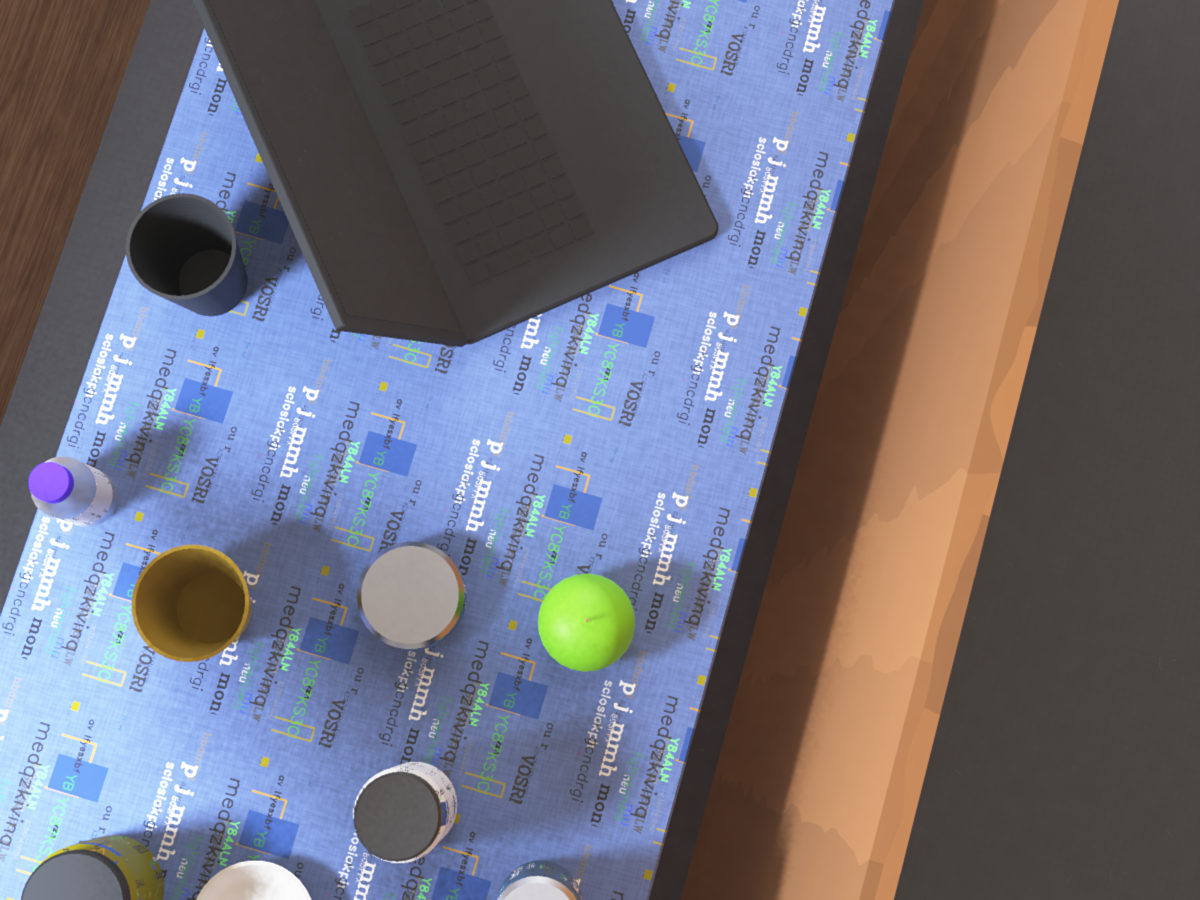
> I'm checking: the laptop at (x=458, y=155) further than 10 feet from the camera? Return JSON.
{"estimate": false}
> Give the depth of the jar at (x=404, y=811) relative to the camera. I need it in feet. Return JSON.
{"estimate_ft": 3.7}
> Give the 3D distance separating the laptop at (x=458, y=155) and the spot at pixel (x=240, y=874). I need it in feet. Return JSON.
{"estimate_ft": 2.0}
